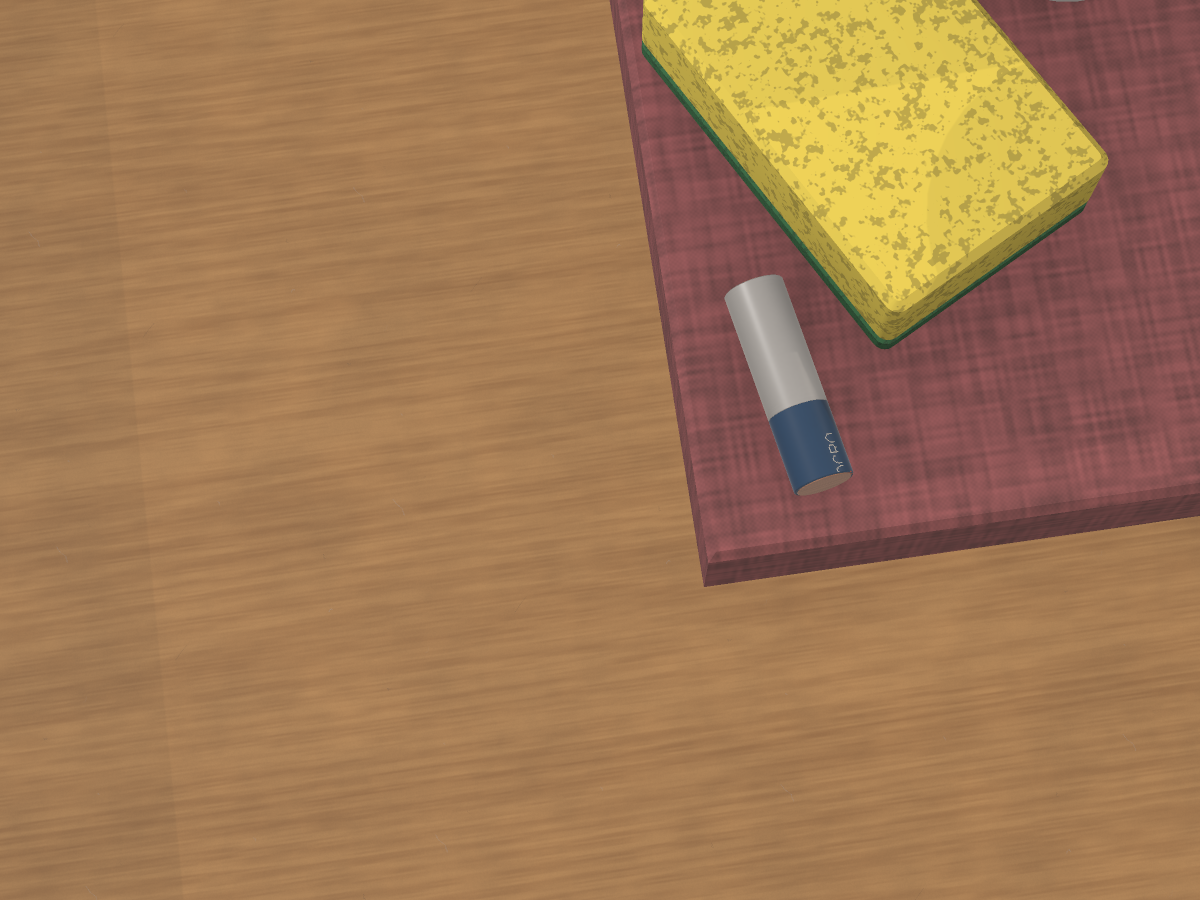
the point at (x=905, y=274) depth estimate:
21 in.
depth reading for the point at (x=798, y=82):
21 in.
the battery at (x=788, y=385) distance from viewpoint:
21 in.
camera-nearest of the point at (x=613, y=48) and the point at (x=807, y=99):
The point at (x=807, y=99).
